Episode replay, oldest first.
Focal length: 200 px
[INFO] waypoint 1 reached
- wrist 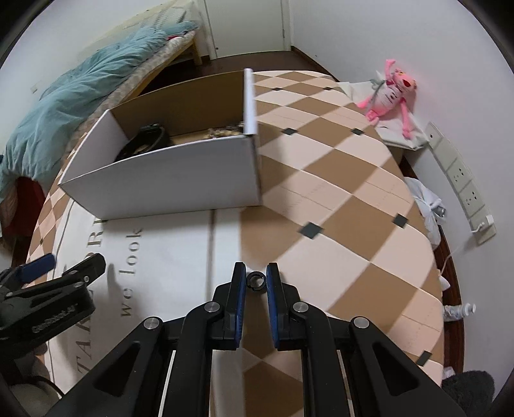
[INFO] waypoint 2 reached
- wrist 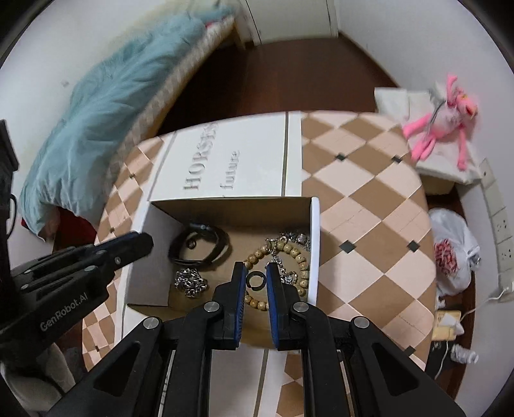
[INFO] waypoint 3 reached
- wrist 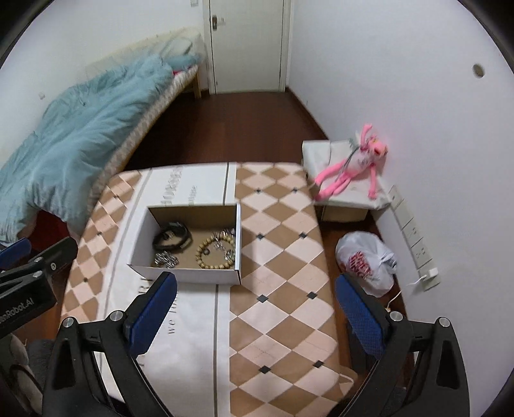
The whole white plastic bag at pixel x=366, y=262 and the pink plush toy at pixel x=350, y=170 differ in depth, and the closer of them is the whole white plastic bag.
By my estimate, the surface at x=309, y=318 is 28 centimeters from the camera.
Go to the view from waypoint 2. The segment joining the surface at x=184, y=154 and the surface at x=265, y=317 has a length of 29 centimeters.
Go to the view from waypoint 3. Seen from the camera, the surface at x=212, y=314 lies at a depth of 29 centimeters.
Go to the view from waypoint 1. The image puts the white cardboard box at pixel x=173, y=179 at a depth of 12 centimeters.
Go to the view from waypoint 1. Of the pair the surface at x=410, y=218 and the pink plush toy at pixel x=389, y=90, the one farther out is the pink plush toy at pixel x=389, y=90.
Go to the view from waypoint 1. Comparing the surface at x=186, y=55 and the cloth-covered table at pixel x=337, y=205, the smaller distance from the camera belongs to the cloth-covered table at pixel x=337, y=205.
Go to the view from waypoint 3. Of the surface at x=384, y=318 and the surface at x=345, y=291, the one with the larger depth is the surface at x=345, y=291.
